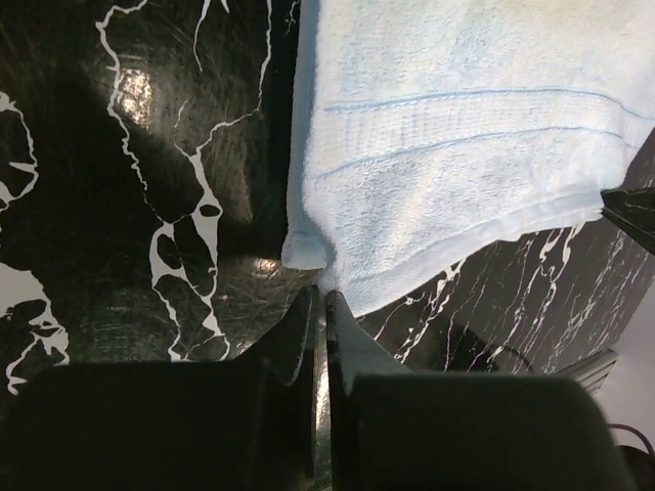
**Question:** quick check: the spot at pixel (x=100, y=242) or the spot at pixel (x=409, y=139) closer to cam?
A. the spot at pixel (x=100, y=242)
B. the spot at pixel (x=409, y=139)
**Answer:** A

**Question:** Let me know the depth of the spot at pixel (x=116, y=61).
A. 10.5 cm
B. 6.5 cm
**Answer:** A

**Question:** Work out how far the spot at pixel (x=43, y=355) is from the camera's viewpoint.
A. 12.6 cm
B. 7.1 cm
**Answer:** A

**Question:** How far is the spot at pixel (x=227, y=325) from where the picture was taken?
A. 9.0 cm
B. 16.5 cm
C. 30.2 cm
**Answer:** B

